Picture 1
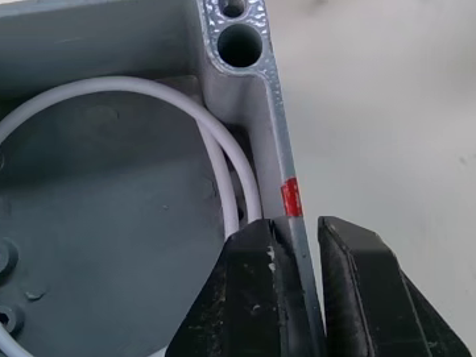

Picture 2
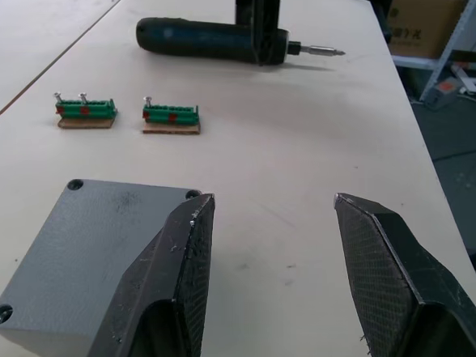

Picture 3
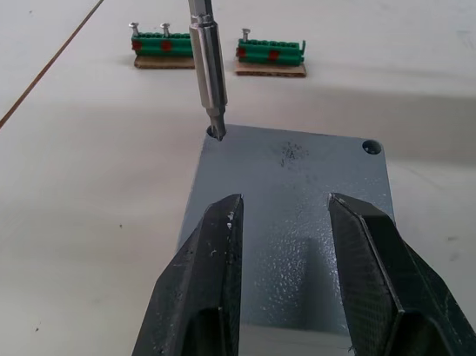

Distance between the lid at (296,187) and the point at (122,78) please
17.6 cm.
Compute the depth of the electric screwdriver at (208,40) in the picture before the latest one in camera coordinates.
34.0 cm.
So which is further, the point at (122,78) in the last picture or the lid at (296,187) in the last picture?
The point at (122,78) in the last picture.
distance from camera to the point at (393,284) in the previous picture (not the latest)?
6.3 cm.
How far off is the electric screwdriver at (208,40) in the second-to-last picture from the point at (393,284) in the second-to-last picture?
33.0 cm.
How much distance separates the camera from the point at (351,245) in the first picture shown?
8.0 cm.
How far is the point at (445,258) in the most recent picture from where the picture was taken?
16.4 cm.
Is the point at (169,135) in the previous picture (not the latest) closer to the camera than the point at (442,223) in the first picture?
Nope.
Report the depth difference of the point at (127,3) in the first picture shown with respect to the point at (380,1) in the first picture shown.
-5.1 cm.
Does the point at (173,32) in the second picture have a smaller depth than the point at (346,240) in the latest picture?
Nope.
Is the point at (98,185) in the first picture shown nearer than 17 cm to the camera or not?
Yep.
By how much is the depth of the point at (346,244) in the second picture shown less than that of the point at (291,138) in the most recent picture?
4.5 cm.
